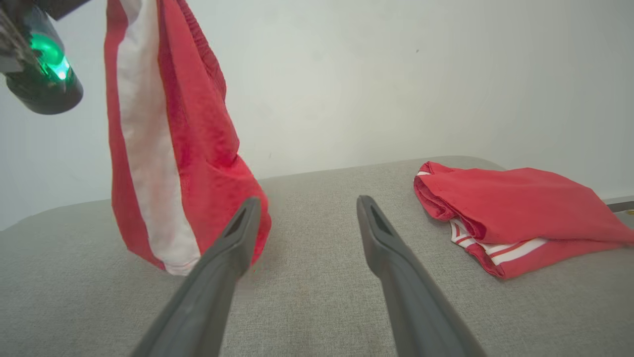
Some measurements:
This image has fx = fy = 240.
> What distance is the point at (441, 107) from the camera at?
23.2 inches
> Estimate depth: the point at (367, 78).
22.1 inches
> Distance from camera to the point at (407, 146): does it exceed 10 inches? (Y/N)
Y
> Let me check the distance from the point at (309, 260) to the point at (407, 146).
19.0 inches
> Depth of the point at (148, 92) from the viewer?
7.1 inches
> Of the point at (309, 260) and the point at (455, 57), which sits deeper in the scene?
the point at (455, 57)
